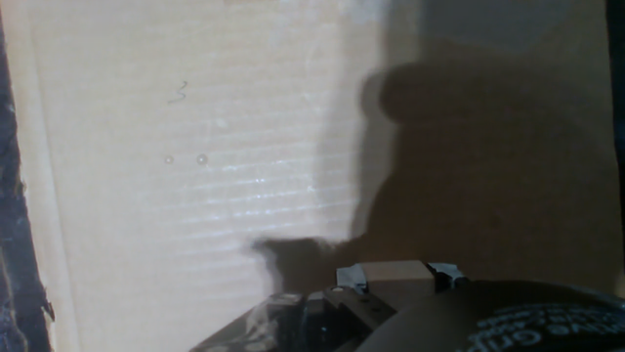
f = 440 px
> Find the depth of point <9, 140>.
~0.216 meters
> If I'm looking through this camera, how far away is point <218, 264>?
~0.221 meters
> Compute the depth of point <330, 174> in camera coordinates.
~0.219 meters
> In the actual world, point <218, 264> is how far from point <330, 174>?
~0.072 meters
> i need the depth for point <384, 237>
~0.222 meters
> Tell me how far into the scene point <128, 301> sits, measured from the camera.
~0.221 meters
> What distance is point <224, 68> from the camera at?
~0.214 meters
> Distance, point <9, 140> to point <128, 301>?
~0.098 meters
